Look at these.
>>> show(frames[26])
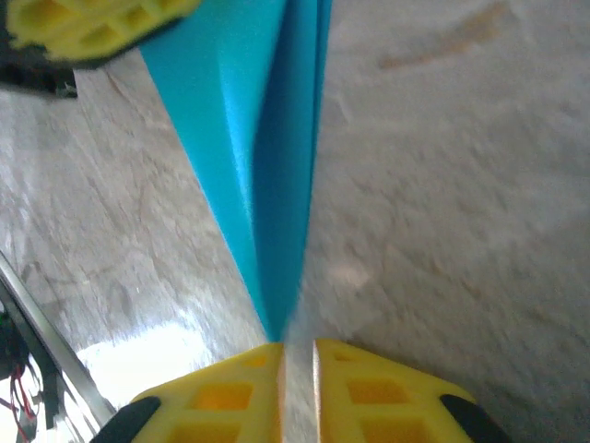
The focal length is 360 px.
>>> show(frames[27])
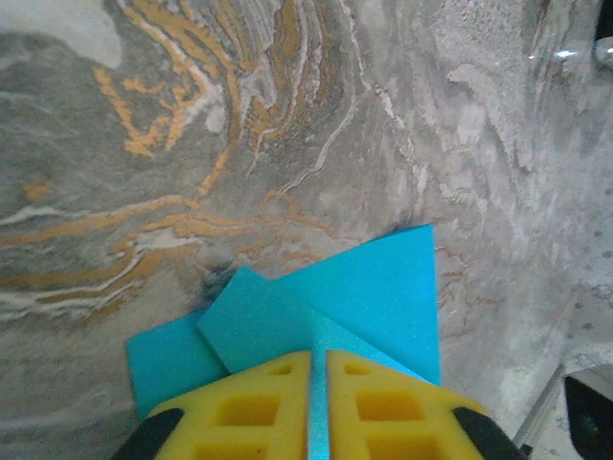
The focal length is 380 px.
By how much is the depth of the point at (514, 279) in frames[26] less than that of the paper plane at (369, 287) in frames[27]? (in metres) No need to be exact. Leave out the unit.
0.04
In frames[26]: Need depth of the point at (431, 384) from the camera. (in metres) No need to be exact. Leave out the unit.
0.07
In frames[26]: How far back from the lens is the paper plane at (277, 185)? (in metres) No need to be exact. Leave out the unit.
0.09
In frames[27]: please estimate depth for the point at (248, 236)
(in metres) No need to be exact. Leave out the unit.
0.07
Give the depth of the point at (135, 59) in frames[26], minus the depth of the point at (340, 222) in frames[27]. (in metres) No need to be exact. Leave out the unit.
0.04
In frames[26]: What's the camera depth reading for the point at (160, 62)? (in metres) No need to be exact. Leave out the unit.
0.12
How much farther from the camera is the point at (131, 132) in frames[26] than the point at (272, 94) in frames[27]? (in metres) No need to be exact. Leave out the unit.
0.08
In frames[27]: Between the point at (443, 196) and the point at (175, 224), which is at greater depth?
point at (443, 196)
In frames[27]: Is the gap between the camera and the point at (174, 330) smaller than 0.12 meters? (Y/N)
Y
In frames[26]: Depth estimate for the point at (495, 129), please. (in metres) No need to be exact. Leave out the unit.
0.06
